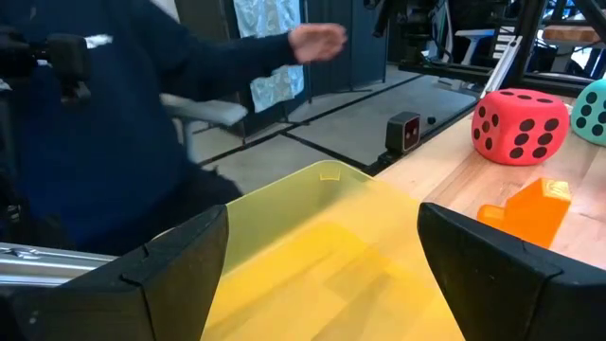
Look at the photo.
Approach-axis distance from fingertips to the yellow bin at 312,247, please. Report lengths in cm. About 15.0 cm.
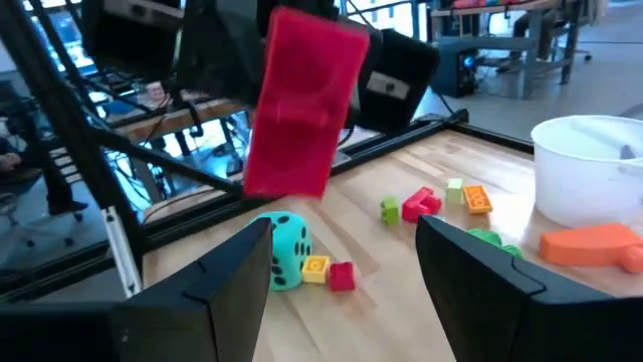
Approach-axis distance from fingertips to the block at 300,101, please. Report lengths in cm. About 1.5 cm.
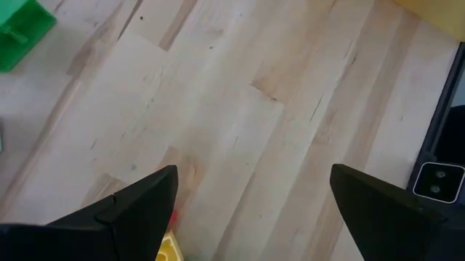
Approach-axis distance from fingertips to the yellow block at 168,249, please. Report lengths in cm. About 5.9 cm.
